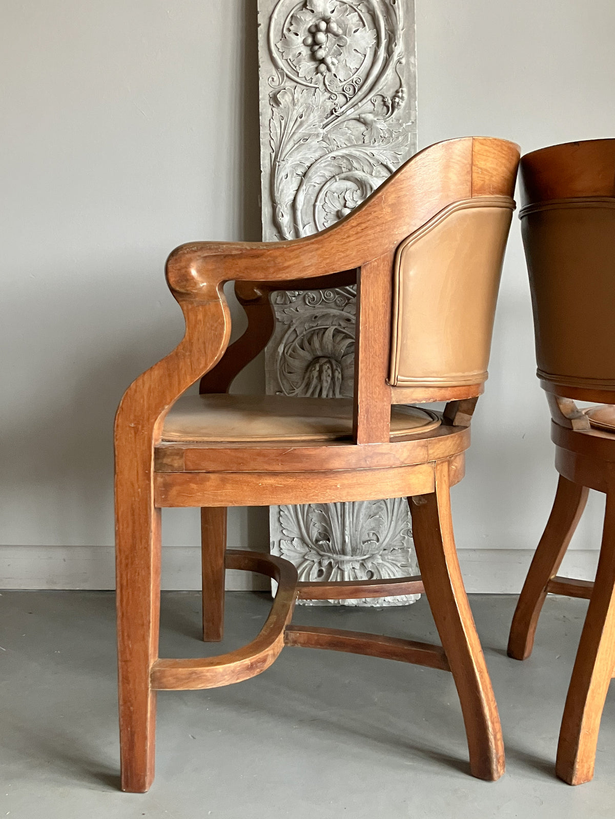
**Could you tell me whether the curved armrest at x=356, y=228 would fit into a gap 0.03 meters wide?**
no

**Need to know how long the chair leg at x=456, y=626 is before moving on. Roughly is fine.**
0.4 meters

**Does the chair leg at x=456, y=626 measure less than 0.03 meters from side to side?**
no

